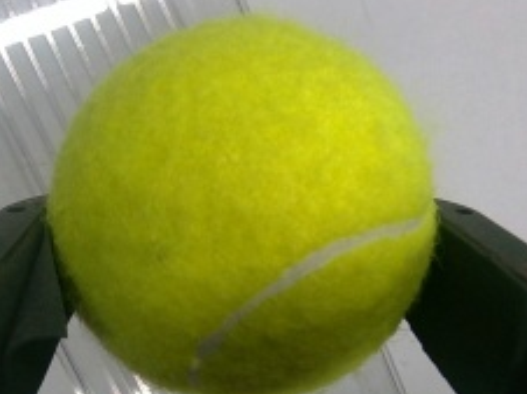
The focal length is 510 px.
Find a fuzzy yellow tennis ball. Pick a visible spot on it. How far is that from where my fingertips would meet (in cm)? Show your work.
Where the fingertips would meet: at (234, 239), depth: about 10.8 cm
Fuzzy yellow tennis ball: at (241, 208), depth: about 5.8 cm
Forward = object depth - fingertip depth = 5.8 - 10.8 = -5.0 cm
Right of the fingertips: about -0.1 cm
Down from the fingertips: about -0.1 cm
Distance = sqrt(forward^2 + right^2 + down^2) = sqrt((-5.0)^2 + (-0.1)^2 + (-0.1)^2) = 5.0 cm
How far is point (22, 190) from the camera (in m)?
0.22
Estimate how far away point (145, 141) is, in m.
0.06
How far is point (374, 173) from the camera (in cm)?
6.2
